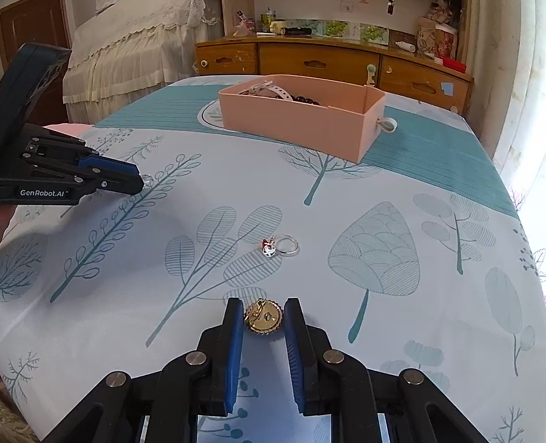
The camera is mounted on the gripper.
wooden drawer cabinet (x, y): x=328, y=63
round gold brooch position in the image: x=262, y=316
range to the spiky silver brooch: No spiky silver brooch in this image.
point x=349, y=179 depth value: 216 millimeters.
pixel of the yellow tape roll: Not found.
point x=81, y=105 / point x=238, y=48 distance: 1486 millimeters.
